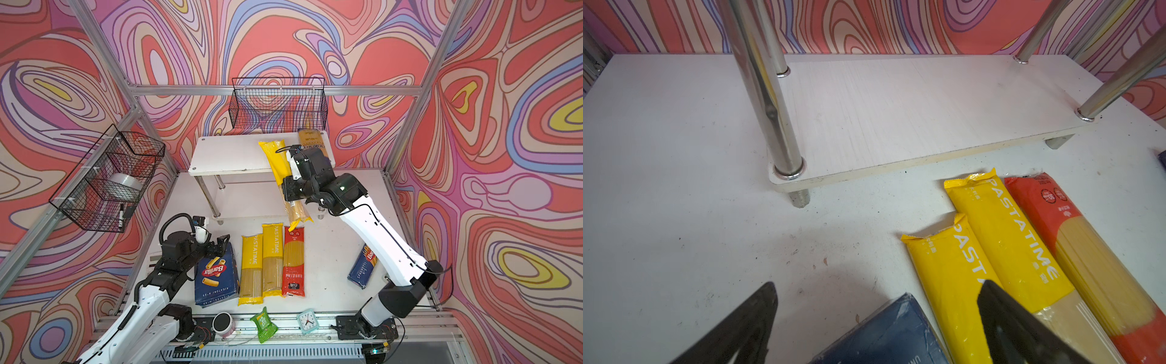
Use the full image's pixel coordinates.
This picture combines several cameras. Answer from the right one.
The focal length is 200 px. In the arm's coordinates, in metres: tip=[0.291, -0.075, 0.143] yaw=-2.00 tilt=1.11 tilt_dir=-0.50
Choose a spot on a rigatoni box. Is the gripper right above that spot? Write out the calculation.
Rigatoni box: pixel (892, 334)
Going straight down, the gripper lands at: (855, 320)
Gap right in the picture ≈ 0.021 m
Gap up in the picture ≈ -0.011 m
Picture right, in the arm's axes = (cos(yaw), sin(yaw)) = (cos(-2.00), sin(-2.00)) = (-0.416, -0.909)
Picture up, in the arm's axes = (-sin(yaw), cos(yaw)) = (0.909, -0.416)
Move = gap right * picture right + gap up * picture up = 0.021 * (-0.416, -0.909) + (-0.011) * (0.909, -0.416) = (-0.019, -0.015) m
Target = tip + move = (0.291, -0.075) + (-0.019, -0.015) = (0.272, -0.090) m
Length of the move = sqrt((-0.019)^2 + (-0.015)^2) = 0.024 m
Lined up (within 0.02 m)? 0.024 >= 0.02, so no
